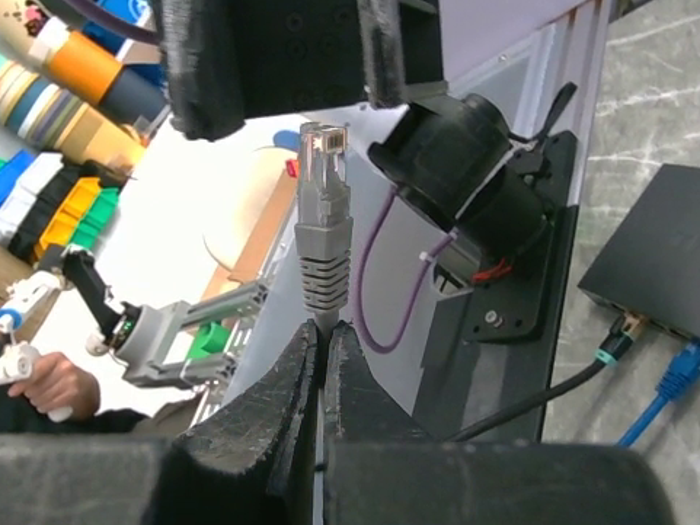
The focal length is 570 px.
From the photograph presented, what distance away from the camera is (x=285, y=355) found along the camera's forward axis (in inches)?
4.61

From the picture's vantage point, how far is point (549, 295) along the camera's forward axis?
16.50 inches

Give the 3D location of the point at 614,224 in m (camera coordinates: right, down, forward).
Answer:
(0.191, -0.027, 0.413)

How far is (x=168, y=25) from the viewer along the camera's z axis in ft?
0.364

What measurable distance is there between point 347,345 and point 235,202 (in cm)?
140.4

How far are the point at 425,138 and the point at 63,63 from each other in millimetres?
2328

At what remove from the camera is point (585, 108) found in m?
0.507

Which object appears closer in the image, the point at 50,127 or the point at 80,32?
the point at 50,127

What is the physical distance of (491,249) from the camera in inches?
17.82

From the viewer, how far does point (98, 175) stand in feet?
7.060

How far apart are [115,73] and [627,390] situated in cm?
252.6

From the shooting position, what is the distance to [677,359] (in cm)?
30.6

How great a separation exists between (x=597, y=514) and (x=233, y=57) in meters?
0.157

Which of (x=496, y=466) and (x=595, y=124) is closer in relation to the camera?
(x=496, y=466)

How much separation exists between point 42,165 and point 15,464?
2221mm

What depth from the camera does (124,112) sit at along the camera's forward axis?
7.989ft

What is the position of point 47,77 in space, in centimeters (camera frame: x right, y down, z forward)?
(-121.3, -74.1, 227.4)

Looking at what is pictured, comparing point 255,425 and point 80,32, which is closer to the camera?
point 255,425

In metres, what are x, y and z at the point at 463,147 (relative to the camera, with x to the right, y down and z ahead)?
(0.075, -0.076, 0.382)

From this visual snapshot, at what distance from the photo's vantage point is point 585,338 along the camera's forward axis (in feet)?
1.250

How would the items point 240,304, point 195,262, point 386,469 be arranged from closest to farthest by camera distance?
1. point 386,469
2. point 240,304
3. point 195,262

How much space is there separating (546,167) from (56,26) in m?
2.367

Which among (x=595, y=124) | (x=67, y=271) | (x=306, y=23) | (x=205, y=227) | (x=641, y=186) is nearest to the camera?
(x=306, y=23)
